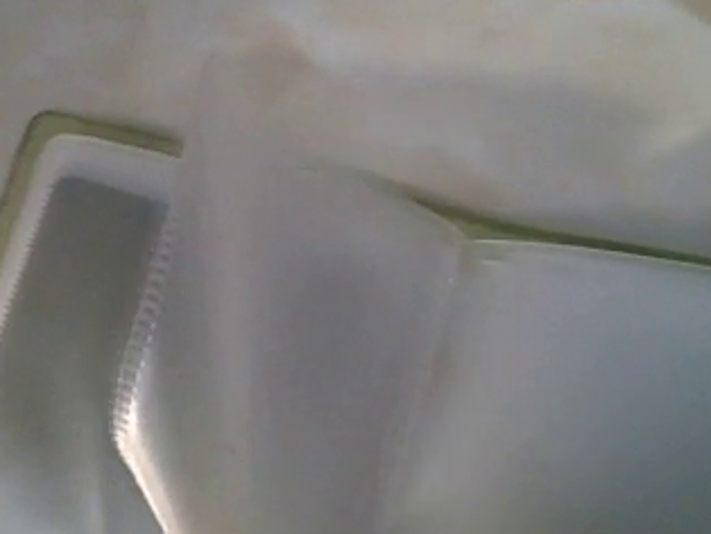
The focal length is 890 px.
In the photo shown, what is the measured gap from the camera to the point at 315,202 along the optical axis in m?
0.137

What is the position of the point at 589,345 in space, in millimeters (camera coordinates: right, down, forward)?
(31, 11, 126)

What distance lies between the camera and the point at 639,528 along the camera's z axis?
121mm

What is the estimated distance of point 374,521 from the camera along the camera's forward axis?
0.415ft

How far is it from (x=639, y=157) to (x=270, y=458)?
67 millimetres

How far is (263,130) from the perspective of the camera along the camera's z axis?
0.469 ft

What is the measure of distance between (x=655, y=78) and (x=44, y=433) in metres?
0.108

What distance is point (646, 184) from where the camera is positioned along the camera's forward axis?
12.9 centimetres

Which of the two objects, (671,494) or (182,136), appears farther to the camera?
(182,136)

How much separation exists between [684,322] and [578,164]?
0.086 feet

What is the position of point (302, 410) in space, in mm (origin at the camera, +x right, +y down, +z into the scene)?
(-8, 21, 130)

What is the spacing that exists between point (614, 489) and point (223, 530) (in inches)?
2.14

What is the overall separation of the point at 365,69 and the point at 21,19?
6.6cm

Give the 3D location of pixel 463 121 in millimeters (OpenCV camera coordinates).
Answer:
(16, -22, 137)

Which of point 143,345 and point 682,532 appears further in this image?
point 143,345

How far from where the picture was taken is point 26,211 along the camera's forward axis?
15.0 cm

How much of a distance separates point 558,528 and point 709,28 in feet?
0.236

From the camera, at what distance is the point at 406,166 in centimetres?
13.7

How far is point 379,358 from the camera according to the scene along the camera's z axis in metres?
0.130

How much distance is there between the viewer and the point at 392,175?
0.137m
